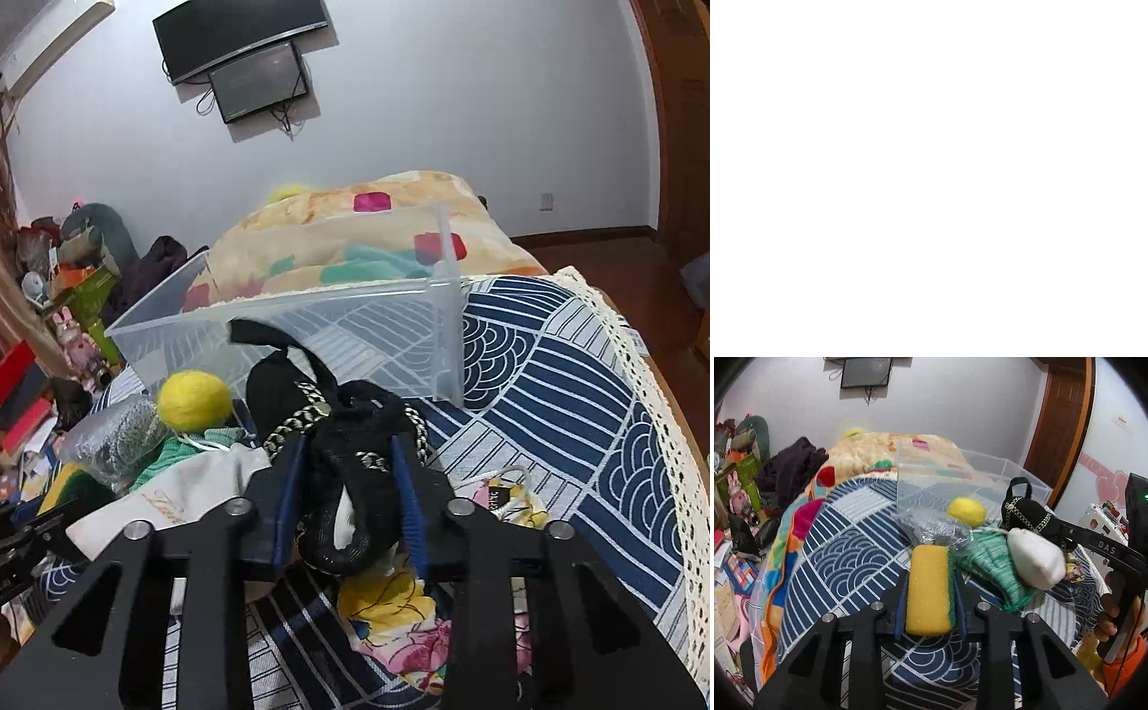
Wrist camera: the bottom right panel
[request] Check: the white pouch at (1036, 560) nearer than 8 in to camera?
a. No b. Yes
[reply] b
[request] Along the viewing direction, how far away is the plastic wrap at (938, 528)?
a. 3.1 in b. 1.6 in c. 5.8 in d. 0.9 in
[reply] c
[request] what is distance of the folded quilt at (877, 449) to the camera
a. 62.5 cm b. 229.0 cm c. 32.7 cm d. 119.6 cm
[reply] a
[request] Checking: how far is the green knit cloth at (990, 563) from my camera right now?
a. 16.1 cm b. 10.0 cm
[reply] a
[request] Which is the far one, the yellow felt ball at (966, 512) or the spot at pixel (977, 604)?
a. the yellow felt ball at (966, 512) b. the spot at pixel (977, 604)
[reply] a
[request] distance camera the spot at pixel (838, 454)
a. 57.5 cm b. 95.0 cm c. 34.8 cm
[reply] a
